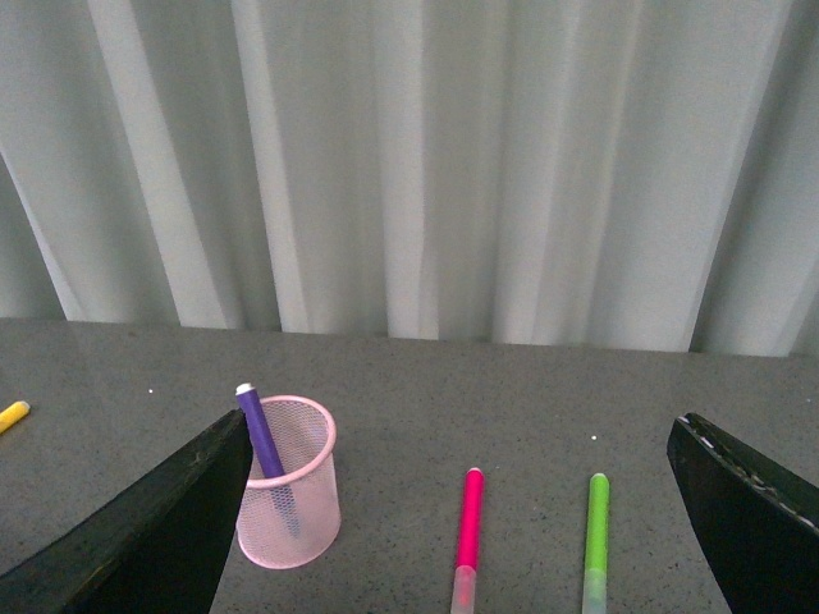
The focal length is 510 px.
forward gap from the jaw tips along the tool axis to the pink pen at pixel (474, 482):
9.0 in
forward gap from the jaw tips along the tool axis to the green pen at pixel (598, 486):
8.7 in
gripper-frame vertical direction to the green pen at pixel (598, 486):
down
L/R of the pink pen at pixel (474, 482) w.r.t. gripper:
right
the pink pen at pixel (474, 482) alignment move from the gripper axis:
1.8 in to the right, 10.8 in down
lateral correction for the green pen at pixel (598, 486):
right
